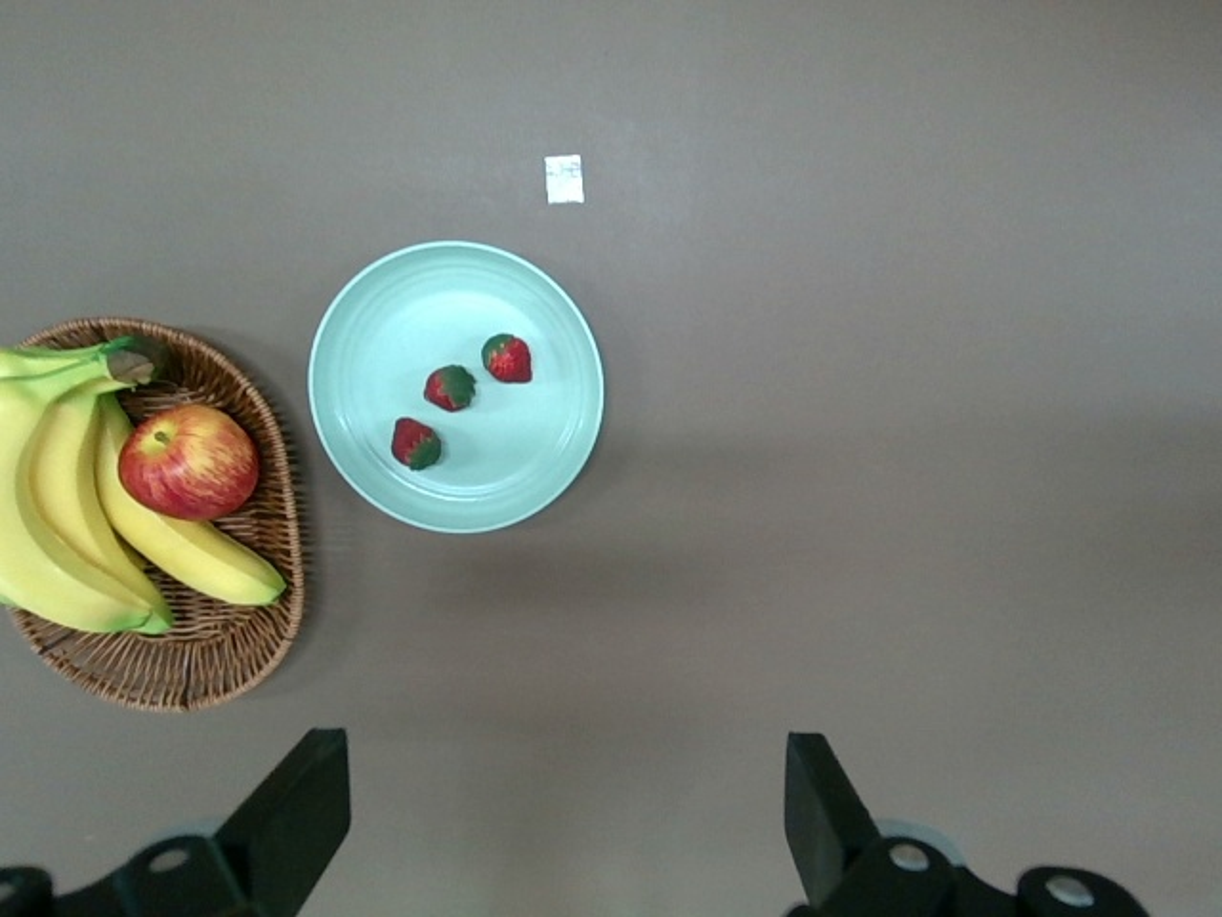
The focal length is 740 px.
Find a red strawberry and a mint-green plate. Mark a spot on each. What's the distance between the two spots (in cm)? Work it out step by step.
Red strawberry: pixel (506, 354), depth ≈ 49.4 cm
Mint-green plate: pixel (422, 310), depth ≈ 50.5 cm
Offset across the image ≈ 6.7 cm
Depth offset = 50.5 - 49.4 = 1.1 cm
Total distance = √(offset across the image² + depth offset²) = √(6.7² + 1.1²) = 6.8 cm
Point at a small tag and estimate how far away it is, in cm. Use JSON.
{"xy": [562, 170], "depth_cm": 49.6}
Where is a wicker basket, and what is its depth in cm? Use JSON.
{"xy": [222, 648], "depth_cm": 54.0}
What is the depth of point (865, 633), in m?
0.582
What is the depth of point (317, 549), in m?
0.545
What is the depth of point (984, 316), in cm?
53.2
